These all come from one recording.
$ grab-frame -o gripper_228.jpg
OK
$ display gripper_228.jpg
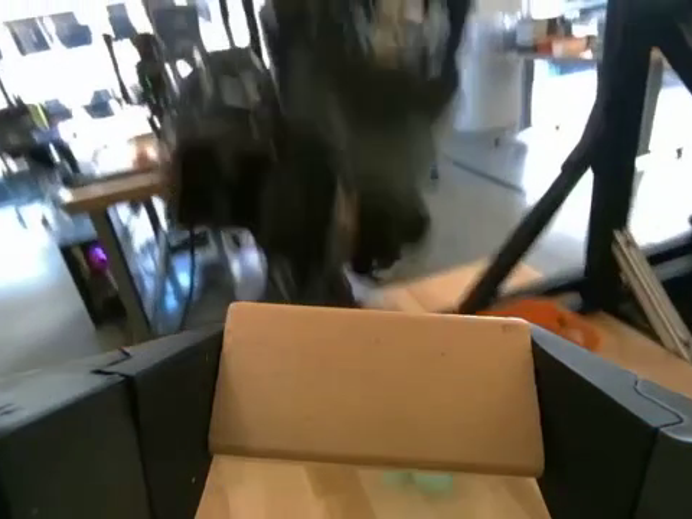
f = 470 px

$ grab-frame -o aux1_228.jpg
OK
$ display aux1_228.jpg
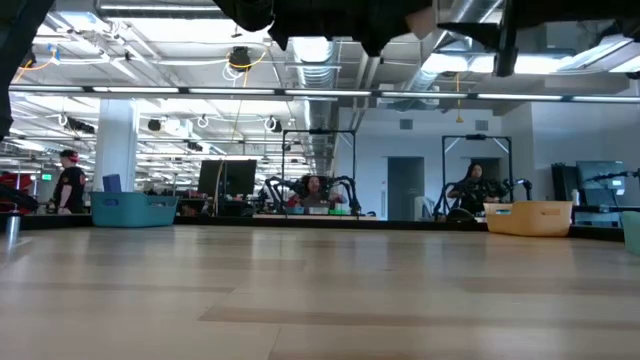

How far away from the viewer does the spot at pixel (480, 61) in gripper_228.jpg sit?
4009 mm
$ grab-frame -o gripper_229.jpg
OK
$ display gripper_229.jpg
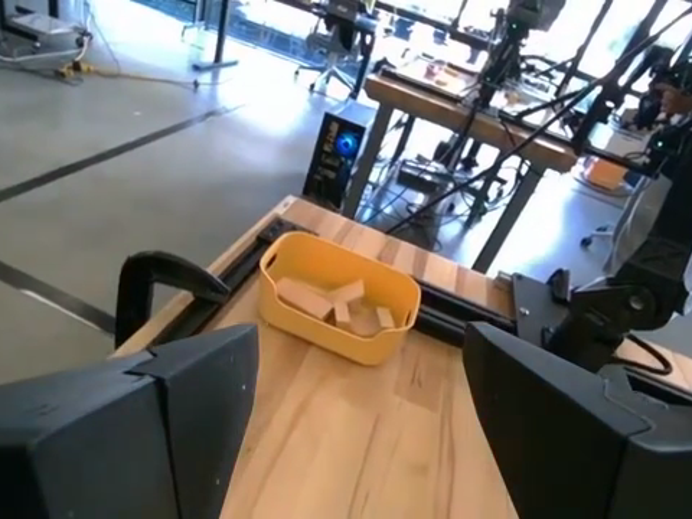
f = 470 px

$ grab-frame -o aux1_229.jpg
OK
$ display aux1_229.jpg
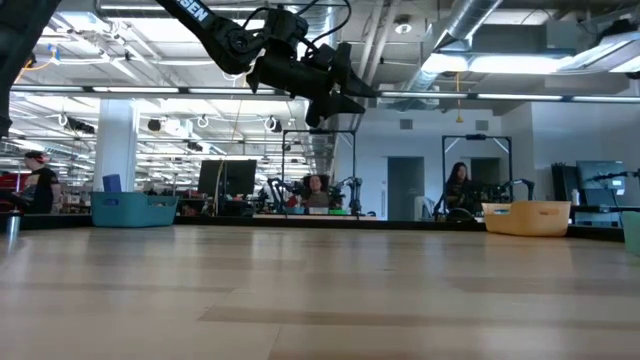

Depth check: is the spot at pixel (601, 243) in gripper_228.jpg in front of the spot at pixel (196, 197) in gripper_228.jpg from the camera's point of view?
no
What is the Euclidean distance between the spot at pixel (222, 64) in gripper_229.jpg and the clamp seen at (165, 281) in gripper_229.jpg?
4248 mm
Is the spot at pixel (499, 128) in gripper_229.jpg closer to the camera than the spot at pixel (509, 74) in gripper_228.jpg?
yes
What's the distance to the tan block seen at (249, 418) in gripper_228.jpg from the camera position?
88 mm
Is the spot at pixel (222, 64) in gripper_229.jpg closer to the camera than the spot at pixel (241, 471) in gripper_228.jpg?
no
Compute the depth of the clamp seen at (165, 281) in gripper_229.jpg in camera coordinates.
423 mm
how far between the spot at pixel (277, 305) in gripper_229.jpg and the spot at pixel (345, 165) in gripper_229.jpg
2062 mm
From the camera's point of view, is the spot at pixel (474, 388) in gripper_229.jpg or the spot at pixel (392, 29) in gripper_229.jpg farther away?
the spot at pixel (392, 29) in gripper_229.jpg
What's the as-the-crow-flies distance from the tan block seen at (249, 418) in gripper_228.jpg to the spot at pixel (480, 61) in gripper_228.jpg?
4426 mm
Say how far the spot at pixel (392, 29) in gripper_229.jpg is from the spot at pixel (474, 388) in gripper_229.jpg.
3960 mm
